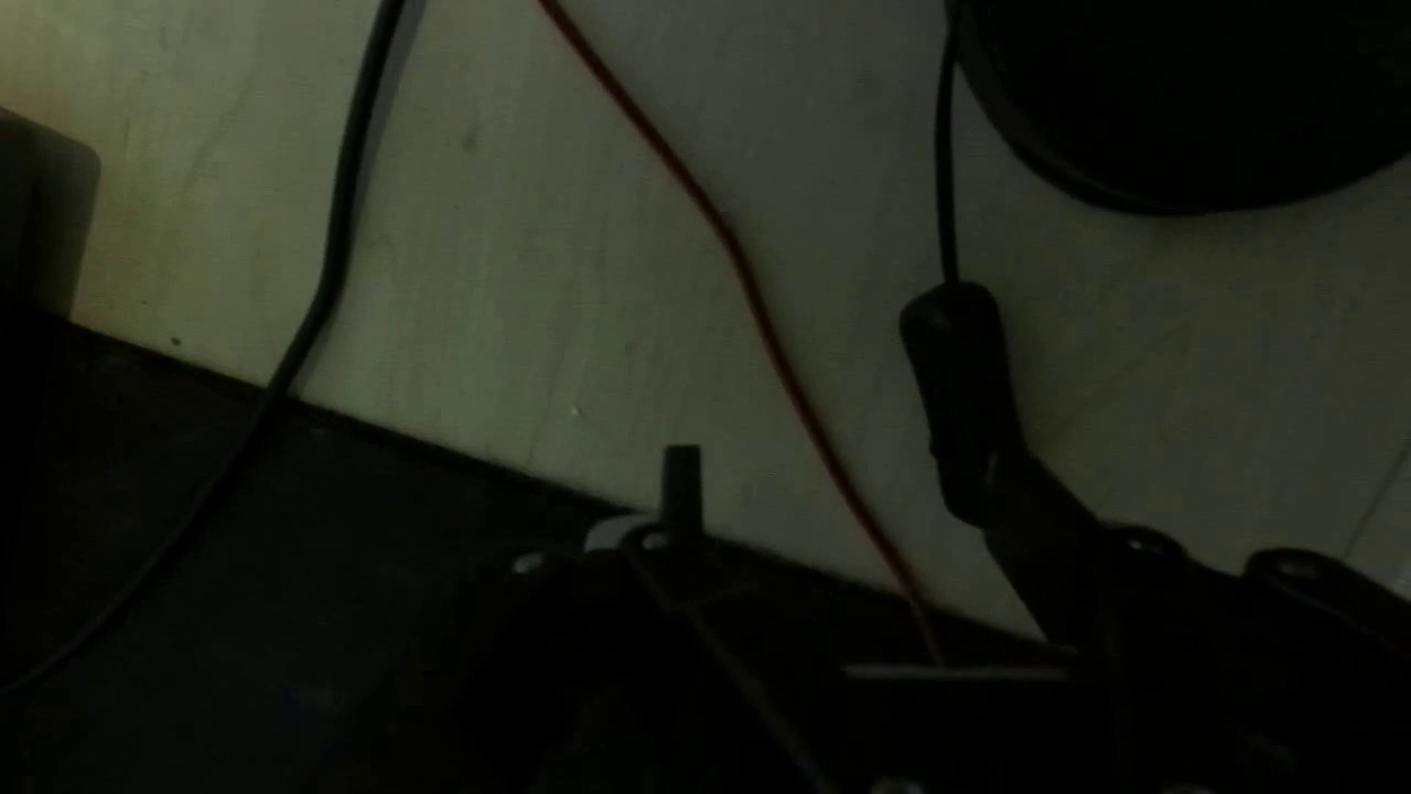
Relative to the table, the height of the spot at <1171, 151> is 2 centimeters.
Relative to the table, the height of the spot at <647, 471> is 0 centimeters.
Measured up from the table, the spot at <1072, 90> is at 2 centimeters.
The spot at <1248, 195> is 2 centimeters above the table.
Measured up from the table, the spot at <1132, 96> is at 2 centimeters.
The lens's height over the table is 19 centimeters.
